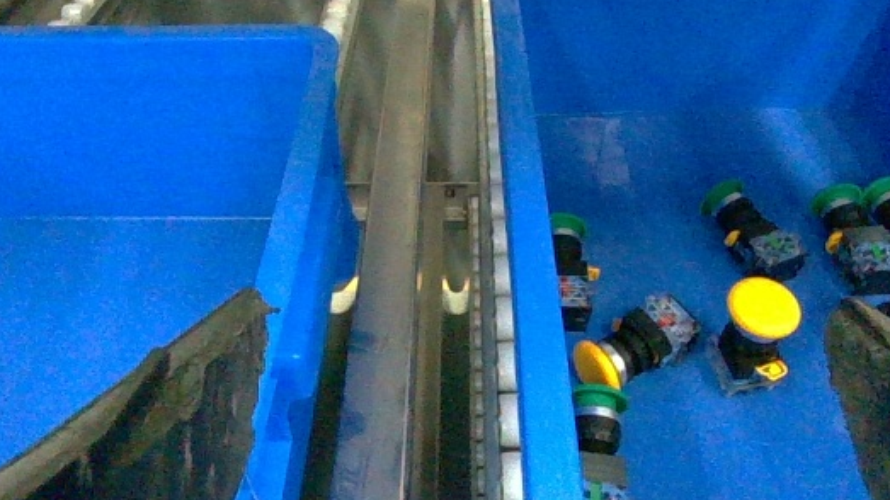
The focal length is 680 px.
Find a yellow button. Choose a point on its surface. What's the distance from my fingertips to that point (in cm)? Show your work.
Where the fingertips would meet: at (534, 307), depth ≈ 10.2 cm
Yellow button: at (764, 310), depth ≈ 38.0 cm
Forward = object depth − fingertip depth = 38.0 − 10.2 = 27.8 cm
Right of the fingertips ≈ 15.4 cm
Down from the fingertips ≈ 6.1 cm
Total distance = √(forward² + right² + down²) = √(27.8² + 15.4² + 6.1²) = 32.4 cm
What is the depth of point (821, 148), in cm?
60.0
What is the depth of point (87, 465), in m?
0.065
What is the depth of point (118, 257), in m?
0.492
